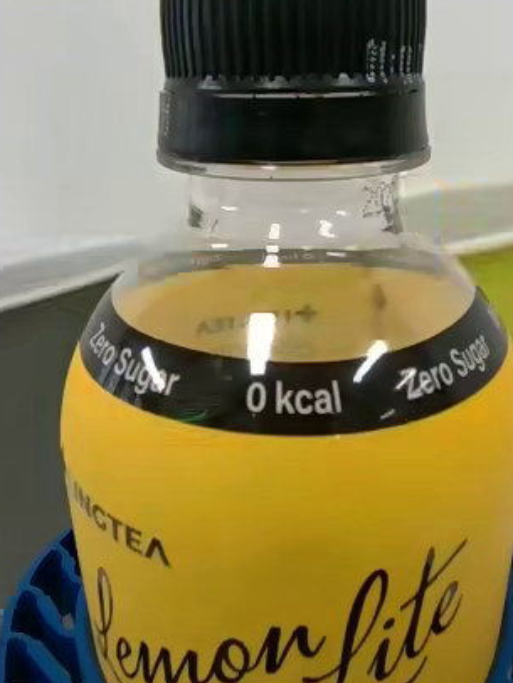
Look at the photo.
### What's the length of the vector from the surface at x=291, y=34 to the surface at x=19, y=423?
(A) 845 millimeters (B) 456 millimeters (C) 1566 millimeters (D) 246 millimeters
(D)

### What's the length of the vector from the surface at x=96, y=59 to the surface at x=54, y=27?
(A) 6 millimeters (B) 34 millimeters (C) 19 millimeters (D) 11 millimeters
(B)

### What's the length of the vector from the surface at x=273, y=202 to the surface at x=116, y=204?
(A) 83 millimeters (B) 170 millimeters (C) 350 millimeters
(C)

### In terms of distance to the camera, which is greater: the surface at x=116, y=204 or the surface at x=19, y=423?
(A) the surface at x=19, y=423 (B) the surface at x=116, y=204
(B)

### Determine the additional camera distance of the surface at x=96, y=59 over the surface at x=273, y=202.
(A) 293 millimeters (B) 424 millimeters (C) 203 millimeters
(A)

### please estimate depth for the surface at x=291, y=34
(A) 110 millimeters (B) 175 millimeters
(A)

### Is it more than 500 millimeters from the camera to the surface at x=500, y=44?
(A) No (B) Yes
(A)

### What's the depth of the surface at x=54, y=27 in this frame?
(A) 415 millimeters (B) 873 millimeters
(A)

